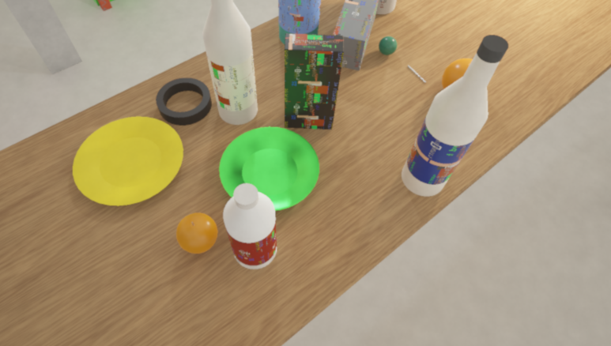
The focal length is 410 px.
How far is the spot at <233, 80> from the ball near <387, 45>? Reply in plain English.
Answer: About 366 millimeters.
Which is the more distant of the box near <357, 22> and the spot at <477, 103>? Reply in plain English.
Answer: The box near <357, 22> is further away.
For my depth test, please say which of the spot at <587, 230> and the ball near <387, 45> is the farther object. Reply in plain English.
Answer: Looks like the spot at <587, 230>.
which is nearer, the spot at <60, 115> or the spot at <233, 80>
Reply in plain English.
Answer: The spot at <233, 80>, I think.
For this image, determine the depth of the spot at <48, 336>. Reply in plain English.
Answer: That's 569 millimeters.
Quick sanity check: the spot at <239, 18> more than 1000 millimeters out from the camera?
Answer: no
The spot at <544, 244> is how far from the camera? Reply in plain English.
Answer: The camera is 1660 millimeters from the spot at <544, 244>.
